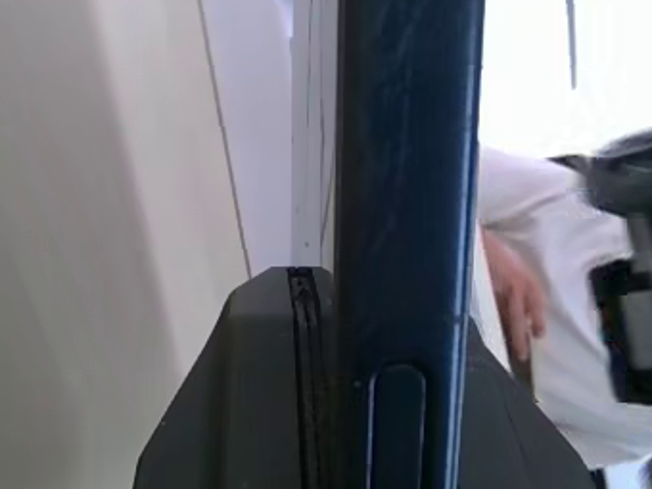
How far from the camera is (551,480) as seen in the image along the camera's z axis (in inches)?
2.61

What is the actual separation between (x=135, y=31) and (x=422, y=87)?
13.3 cm

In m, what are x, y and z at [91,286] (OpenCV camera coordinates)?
(-0.043, 0.008, 0.136)

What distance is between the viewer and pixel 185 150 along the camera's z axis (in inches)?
7.34

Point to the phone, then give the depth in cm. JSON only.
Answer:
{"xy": [411, 104], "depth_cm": 5.4}

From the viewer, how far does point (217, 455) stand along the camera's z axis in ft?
0.21

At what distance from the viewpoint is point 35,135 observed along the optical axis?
12.9 centimetres

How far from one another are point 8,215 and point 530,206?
925 millimetres

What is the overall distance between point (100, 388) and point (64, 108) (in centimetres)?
5.3

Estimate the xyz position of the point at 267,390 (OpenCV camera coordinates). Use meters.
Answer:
(-0.005, 0.013, 0.069)

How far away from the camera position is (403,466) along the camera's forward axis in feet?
0.19

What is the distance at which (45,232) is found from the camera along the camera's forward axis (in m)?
0.13

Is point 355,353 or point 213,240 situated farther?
point 213,240

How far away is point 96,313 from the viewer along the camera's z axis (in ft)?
0.45

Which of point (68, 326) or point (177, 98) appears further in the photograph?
point (177, 98)

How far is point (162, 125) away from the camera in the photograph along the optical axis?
0.580 feet

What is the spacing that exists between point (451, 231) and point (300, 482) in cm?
2.4

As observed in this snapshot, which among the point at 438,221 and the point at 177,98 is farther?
the point at 177,98
